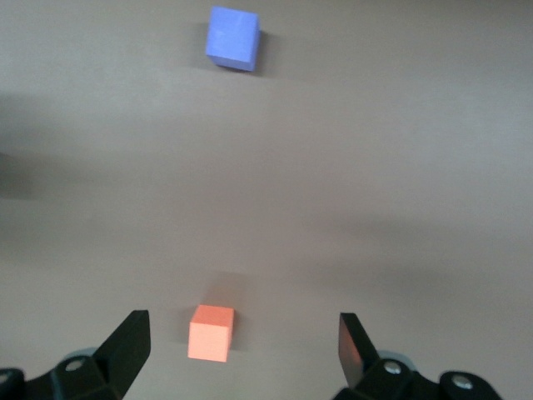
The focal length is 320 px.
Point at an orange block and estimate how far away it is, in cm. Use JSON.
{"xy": [211, 322], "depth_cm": 50.9}
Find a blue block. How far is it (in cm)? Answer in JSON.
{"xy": [231, 46], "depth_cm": 42.0}
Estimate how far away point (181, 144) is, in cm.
50.3
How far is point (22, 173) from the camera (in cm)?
51.8
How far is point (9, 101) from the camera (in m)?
0.496
